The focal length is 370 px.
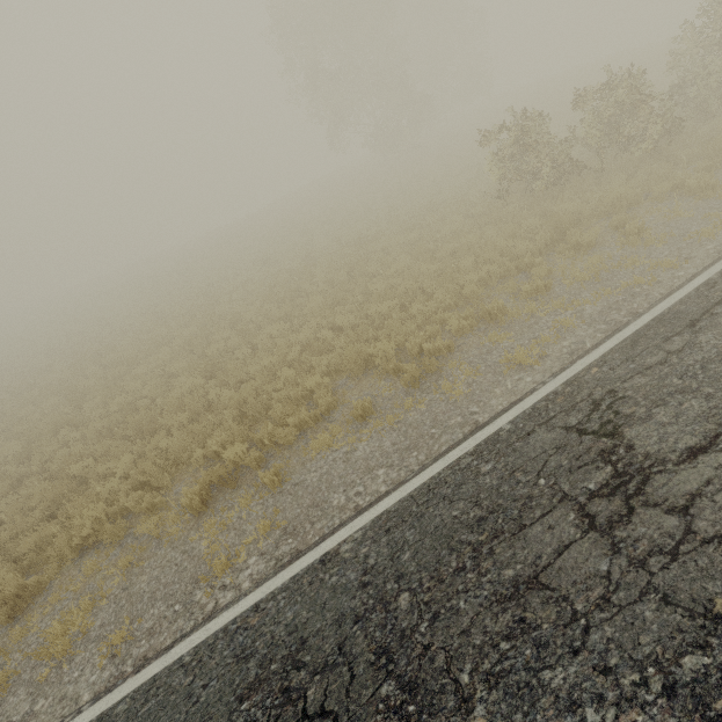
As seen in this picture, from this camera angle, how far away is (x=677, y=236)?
774 cm

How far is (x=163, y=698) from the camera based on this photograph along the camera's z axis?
4.12 metres

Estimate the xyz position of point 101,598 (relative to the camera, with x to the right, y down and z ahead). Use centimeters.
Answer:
(-405, 370, 585)

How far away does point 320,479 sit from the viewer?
240 inches

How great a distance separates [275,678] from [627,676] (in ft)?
10.5

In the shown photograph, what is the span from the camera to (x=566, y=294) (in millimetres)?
7597

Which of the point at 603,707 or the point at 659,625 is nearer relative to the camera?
the point at 603,707

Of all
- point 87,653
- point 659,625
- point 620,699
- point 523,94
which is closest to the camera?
point 620,699

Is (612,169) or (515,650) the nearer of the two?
(515,650)

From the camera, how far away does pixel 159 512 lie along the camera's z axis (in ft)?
23.0

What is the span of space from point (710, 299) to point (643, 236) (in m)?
3.21

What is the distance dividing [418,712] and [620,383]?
178 inches

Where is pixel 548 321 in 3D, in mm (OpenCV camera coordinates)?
(3620, -764, 7119)

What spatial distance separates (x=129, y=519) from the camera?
720 centimetres

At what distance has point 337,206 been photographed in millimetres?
25067

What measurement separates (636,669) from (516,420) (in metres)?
2.90

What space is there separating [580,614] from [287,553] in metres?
3.54

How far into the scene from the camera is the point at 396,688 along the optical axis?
3349 millimetres

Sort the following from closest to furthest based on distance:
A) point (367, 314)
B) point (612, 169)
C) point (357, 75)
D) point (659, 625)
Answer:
point (659, 625) → point (367, 314) → point (612, 169) → point (357, 75)

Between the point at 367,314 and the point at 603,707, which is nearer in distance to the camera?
the point at 603,707

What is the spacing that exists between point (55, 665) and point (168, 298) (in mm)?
19907

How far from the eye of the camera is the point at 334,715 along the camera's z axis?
337 cm

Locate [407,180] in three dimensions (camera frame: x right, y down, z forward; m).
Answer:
(3.02, -11.79, 24.04)
